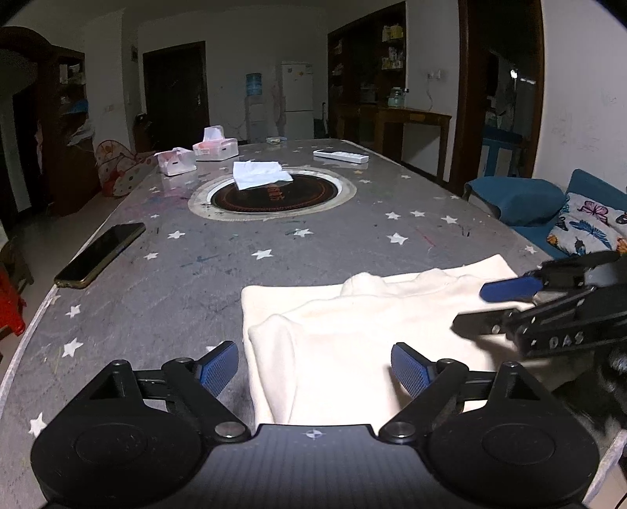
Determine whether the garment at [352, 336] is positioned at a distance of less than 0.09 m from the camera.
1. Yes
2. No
2. No
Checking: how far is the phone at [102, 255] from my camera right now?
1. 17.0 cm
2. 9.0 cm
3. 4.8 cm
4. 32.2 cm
4. 32.2 cm
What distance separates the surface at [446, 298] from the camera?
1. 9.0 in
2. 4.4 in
1. 9.0 in
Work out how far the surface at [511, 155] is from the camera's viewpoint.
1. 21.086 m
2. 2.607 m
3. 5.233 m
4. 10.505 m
2. 2.607 m
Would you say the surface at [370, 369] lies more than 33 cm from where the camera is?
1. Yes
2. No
2. No
